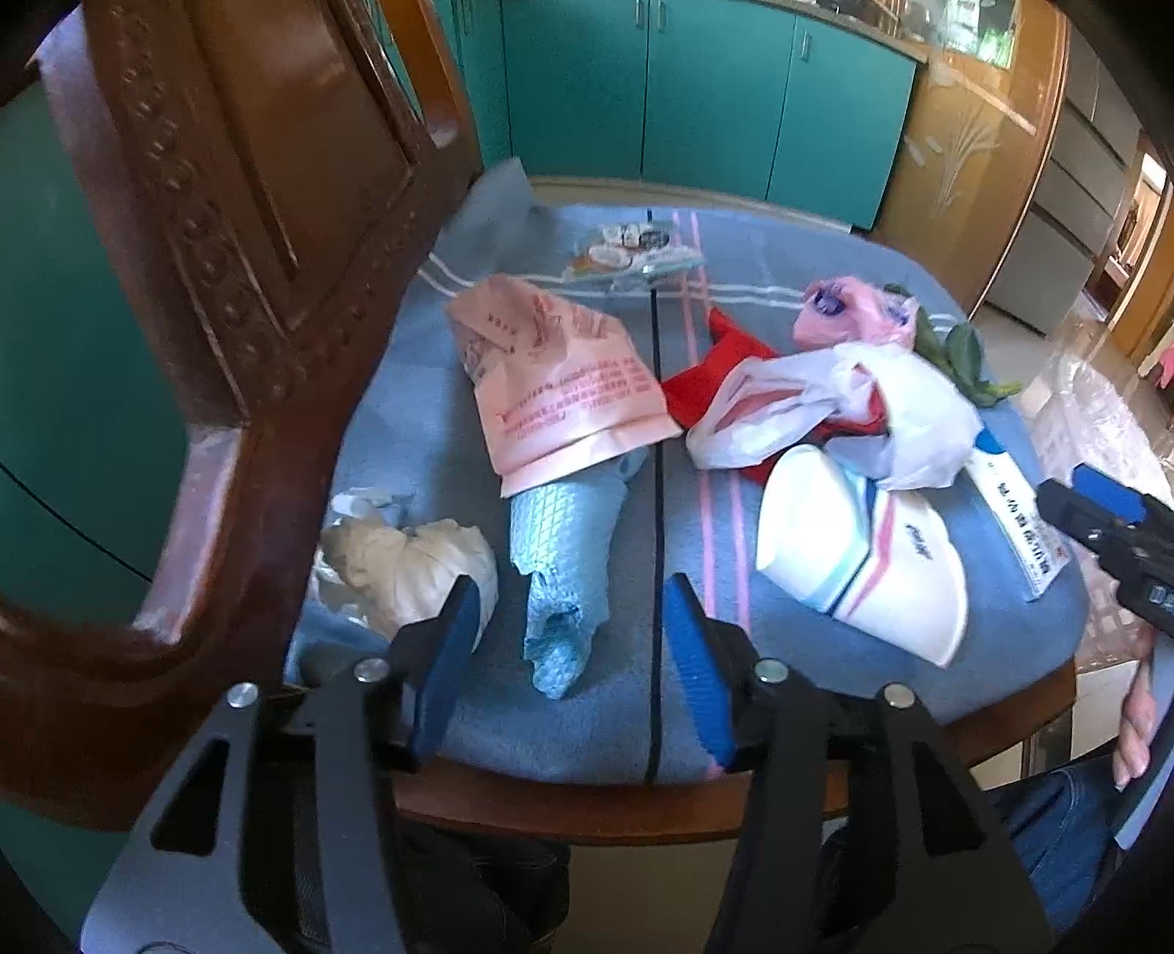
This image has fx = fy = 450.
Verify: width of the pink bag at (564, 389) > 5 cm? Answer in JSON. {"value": true}
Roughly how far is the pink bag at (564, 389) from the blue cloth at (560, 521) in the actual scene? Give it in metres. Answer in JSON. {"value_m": 0.042}
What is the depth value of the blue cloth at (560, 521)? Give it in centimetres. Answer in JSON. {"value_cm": 14.3}
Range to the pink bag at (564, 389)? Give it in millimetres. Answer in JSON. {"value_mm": 144}
